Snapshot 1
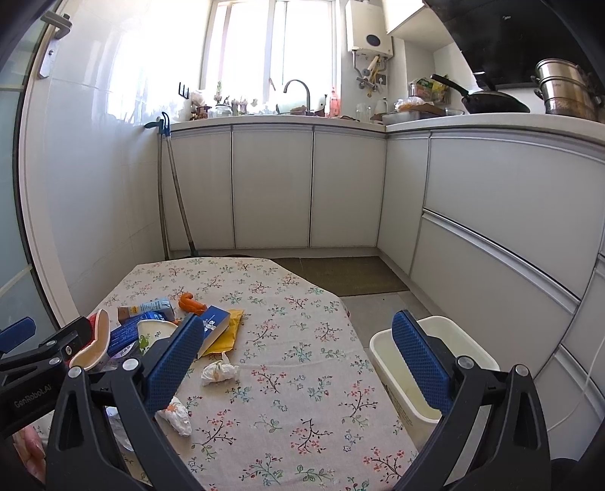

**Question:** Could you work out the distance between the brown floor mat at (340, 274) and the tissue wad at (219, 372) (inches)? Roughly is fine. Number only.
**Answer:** 37

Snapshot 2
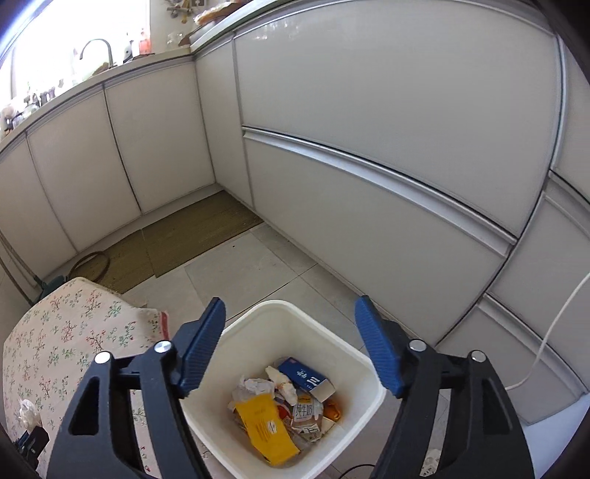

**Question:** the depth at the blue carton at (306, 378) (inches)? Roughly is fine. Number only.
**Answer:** 15

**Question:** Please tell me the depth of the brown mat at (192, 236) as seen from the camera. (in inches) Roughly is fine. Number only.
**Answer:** 35

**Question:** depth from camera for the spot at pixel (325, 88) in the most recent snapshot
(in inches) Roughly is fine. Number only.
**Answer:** 13

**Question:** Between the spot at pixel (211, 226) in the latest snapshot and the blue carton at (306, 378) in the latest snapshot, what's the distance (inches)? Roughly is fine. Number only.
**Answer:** 29

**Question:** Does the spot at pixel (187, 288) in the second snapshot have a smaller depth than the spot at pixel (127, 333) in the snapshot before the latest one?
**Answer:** no

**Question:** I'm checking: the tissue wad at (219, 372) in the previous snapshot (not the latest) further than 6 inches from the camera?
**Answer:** yes

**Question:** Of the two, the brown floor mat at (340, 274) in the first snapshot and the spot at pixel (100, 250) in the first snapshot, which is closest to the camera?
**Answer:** spot at pixel (100, 250) in the first snapshot

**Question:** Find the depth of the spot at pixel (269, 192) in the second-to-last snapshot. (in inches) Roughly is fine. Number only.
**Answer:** 45

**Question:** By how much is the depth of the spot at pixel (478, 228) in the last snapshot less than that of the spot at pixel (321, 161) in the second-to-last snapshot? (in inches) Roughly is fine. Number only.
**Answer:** 34

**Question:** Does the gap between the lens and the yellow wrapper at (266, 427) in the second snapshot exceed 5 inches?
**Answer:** yes

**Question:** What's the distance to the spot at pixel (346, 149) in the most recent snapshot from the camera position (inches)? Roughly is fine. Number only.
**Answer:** 15

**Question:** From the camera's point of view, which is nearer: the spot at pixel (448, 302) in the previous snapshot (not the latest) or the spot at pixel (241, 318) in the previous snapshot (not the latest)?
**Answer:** spot at pixel (241, 318) in the previous snapshot (not the latest)

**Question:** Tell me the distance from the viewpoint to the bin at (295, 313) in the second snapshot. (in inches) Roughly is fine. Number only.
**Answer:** 13

